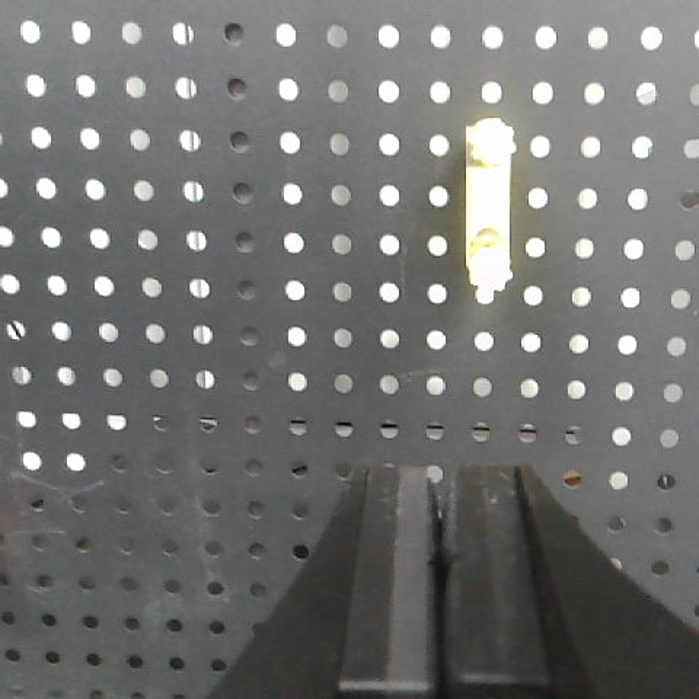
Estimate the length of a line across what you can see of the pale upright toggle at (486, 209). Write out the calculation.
Physical size: about 1.4 cm
Edge pixels: (466, 209), (509, 210)
Size in pixels = sqrt((509 - 466)^2 + (210 - 209)^2) = 43 px
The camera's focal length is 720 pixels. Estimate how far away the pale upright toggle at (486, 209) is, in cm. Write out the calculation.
Distance = focal length * physical size / size in pixels = 720 * 1.4 / 43 = 23.4 cm
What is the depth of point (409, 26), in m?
0.22
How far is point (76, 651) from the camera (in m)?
0.27
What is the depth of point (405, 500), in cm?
10.0
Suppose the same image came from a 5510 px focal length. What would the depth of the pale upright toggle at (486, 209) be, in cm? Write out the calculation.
Distance = focal length * physical size / size in pixels = 5510 * 1.4 / 43 = 179.4 cm
